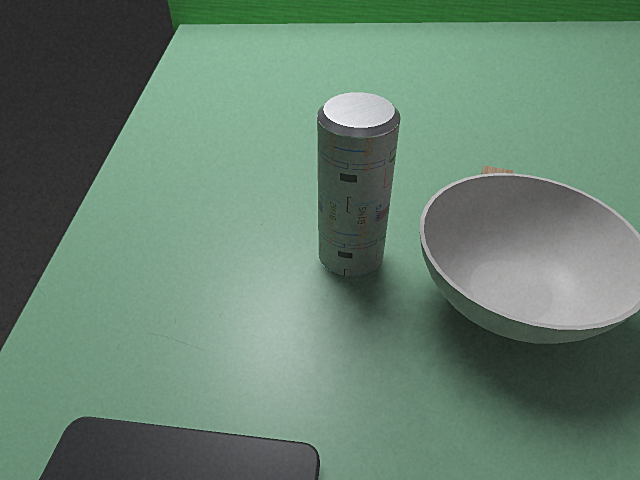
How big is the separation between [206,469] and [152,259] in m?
0.186

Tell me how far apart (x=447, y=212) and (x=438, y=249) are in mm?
32

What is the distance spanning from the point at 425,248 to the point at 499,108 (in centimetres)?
33.1

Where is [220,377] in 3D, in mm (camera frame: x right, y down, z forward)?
(-66, 91, 319)

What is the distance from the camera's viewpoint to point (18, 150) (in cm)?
221.1

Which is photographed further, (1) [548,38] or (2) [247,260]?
(1) [548,38]

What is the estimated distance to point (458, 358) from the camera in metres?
0.328

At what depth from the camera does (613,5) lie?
0.761 metres

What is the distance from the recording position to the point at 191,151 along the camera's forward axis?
1.680ft

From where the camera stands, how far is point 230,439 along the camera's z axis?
281 millimetres

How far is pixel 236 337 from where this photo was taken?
13.45 inches

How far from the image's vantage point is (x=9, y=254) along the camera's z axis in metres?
1.727

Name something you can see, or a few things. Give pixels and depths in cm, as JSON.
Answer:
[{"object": "bowl", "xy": [531, 257], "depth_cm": 38.9}]

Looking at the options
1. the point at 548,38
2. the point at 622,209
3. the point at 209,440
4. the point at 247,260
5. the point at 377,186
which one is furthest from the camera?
the point at 548,38

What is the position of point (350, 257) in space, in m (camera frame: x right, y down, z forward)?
(0.023, 0.013, 0.361)

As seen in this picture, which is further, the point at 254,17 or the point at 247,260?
the point at 254,17

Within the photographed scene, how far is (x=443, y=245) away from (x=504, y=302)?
0.202 feet

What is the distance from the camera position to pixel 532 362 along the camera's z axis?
32.6cm
